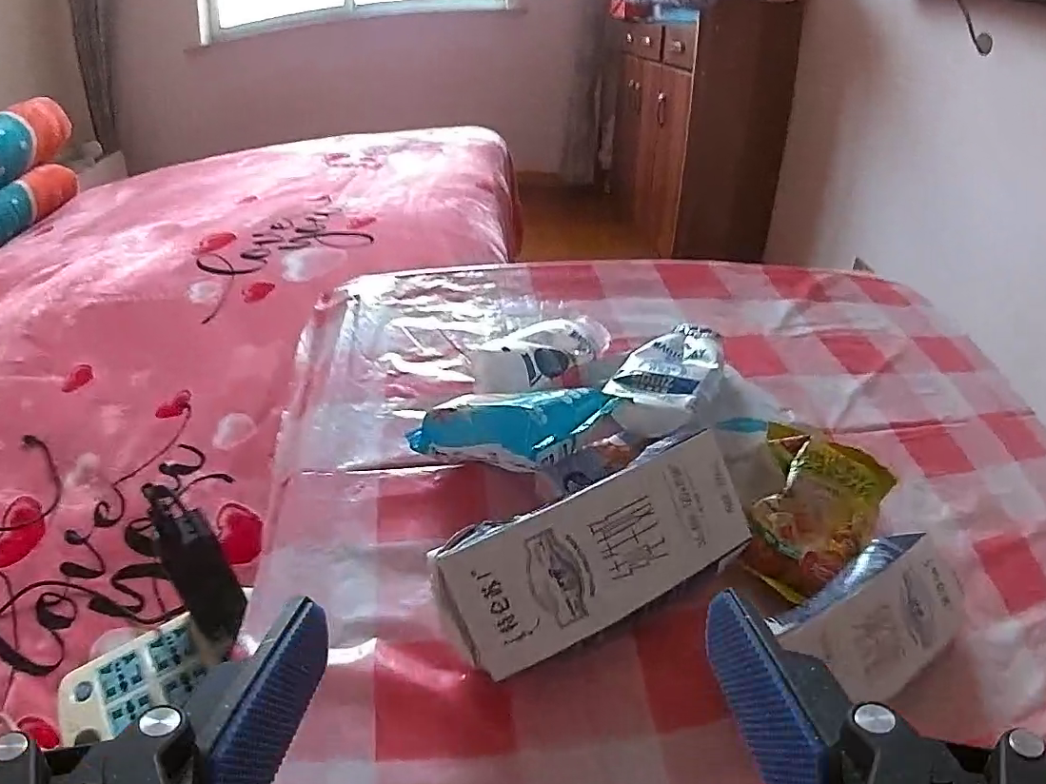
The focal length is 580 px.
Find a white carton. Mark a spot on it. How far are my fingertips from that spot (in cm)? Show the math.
Where the fingertips would meet: at (513, 597), depth ~ 13.1 cm
White carton: at (590, 559), depth ~ 21.9 cm
Forward = object depth - fingertip depth = 21.9 - 13.1 = 8.8 cm
Right of the fingertips ~ 2.9 cm
Down from the fingertips ~ 0.9 cm
Straight-line distance = sqrt(forward**2 + right**2 + down**2) = sqrt(8.8**2 + 2.9**2 + 0.9**2) = 9.3 cm
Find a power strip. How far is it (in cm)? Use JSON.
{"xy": [133, 673], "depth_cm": 28.3}
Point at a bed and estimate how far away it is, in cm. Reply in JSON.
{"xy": [97, 360], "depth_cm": 61.3}
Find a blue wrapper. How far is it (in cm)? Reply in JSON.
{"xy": [516, 426], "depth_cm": 27.5}
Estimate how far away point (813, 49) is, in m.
1.138
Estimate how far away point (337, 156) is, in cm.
131.3
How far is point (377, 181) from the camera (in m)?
1.067
